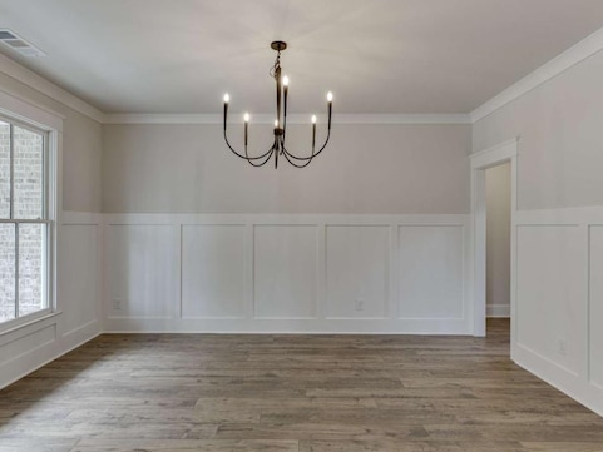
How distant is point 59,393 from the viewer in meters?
3.01

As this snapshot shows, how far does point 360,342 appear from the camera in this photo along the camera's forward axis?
460 centimetres

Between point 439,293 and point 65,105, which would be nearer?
point 65,105

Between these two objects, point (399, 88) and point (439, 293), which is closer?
point (399, 88)

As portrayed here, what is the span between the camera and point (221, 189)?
16.0 ft

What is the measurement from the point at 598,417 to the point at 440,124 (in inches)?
128

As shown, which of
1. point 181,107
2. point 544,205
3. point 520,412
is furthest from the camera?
point 181,107

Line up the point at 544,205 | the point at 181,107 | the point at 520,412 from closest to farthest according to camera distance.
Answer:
the point at 520,412 → the point at 544,205 → the point at 181,107

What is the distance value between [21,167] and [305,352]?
3105 mm

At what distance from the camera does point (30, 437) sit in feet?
7.80

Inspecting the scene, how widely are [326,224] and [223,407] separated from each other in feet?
8.44

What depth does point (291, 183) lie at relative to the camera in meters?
4.93

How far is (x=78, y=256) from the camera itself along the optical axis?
4.30 meters

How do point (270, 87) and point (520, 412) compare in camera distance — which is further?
point (270, 87)

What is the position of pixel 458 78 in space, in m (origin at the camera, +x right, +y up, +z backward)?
(1.35, 1.28, -3.73)

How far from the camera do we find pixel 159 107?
447cm

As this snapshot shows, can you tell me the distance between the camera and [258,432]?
255 centimetres

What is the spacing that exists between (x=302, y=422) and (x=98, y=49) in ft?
9.72

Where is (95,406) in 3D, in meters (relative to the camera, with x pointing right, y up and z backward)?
(-1.44, -1.26, -2.83)

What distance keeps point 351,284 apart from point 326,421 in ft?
7.70

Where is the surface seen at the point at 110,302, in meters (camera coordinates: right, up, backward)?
(-2.26, -0.91, -4.81)

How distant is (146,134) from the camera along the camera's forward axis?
4.83 meters

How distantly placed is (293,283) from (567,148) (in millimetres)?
2932
